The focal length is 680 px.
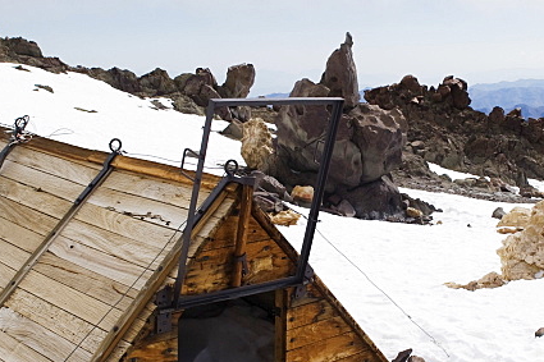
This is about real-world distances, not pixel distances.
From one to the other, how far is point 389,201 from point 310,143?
10.7 feet

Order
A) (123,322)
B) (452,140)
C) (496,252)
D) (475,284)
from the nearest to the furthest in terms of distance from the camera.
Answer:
(123,322) → (475,284) → (496,252) → (452,140)

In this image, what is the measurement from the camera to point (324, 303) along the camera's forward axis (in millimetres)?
6449

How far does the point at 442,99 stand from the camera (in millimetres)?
55834

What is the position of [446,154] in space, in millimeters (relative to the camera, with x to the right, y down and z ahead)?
(10580, -1654, 40112)

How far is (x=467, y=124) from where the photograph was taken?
169 feet

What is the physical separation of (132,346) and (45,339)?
85 cm

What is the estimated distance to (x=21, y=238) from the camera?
269 inches

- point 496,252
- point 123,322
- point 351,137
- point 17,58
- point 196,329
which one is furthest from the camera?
point 17,58

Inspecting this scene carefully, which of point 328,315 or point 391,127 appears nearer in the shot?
point 328,315

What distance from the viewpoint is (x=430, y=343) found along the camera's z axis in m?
8.74

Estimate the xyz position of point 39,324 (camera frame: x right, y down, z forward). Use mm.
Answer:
(-1872, 1181, 5768)

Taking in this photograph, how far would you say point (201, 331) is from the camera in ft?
24.2

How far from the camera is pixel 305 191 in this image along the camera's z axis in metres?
19.4

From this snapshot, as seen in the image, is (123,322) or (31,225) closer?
(123,322)

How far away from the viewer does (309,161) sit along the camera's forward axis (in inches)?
818

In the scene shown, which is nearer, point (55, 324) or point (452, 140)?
point (55, 324)

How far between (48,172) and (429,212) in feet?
48.5

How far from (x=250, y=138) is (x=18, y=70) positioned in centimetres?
1435

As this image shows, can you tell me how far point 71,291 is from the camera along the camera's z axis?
5853mm

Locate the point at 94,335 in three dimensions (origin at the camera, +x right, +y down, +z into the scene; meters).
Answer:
(-1.32, 1.18, 5.28)

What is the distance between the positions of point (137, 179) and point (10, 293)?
1460 millimetres

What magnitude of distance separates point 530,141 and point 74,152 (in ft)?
153
